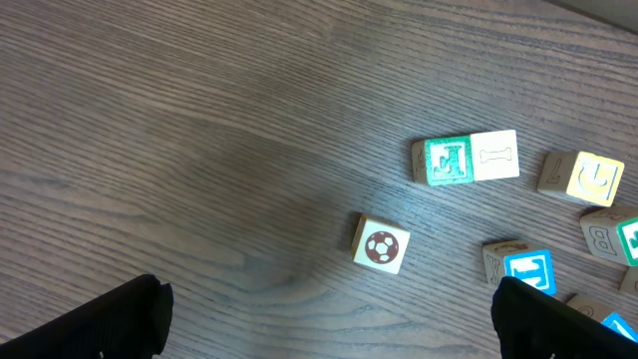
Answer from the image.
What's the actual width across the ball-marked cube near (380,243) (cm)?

~3.3 centimetres

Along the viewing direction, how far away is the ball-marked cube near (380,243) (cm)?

~21.1 centimetres

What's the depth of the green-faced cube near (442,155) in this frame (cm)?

~20.9 centimetres

